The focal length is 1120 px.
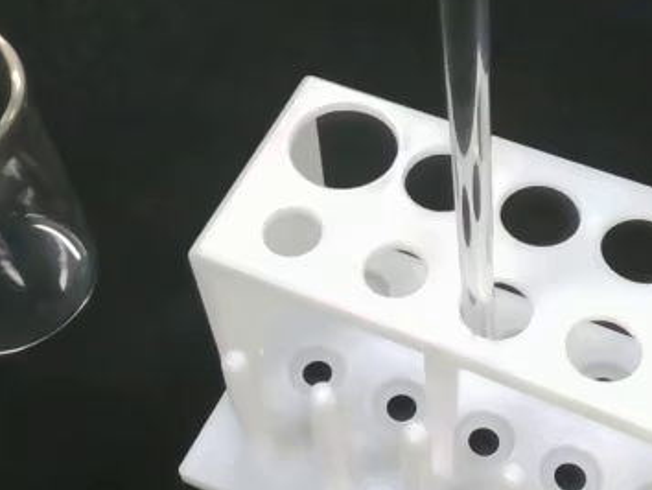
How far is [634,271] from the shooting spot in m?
0.396

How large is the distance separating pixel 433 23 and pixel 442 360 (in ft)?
0.726

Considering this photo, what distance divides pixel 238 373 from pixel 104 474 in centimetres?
8.7

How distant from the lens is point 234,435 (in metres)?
0.369

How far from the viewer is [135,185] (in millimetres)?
436

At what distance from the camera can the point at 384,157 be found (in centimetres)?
43.3

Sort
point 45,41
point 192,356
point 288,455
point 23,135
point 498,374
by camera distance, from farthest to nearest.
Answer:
point 45,41 → point 192,356 → point 288,455 → point 23,135 → point 498,374

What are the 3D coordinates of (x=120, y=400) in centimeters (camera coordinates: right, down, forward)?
(-6.9, 5.2, 38.6)

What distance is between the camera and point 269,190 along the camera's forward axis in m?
0.316

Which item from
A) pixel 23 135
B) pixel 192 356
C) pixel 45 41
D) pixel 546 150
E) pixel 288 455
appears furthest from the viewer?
pixel 45 41

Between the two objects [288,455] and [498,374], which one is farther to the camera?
[288,455]

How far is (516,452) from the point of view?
1.173ft

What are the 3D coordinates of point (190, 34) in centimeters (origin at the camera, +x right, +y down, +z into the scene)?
(-5.7, -9.0, 47.8)

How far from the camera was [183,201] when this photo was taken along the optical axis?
43.0 cm

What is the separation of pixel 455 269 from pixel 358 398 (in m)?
0.092

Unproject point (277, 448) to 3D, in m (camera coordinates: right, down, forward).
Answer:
(-0.015, 0.064, 0.358)

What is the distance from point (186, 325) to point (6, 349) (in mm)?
61

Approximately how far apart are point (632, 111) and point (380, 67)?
104 mm

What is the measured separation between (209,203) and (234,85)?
6.0cm

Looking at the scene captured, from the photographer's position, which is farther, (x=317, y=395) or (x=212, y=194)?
(x=212, y=194)

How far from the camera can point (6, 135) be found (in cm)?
32.4

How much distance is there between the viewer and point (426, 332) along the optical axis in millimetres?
286

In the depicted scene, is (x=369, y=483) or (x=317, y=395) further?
(x=369, y=483)
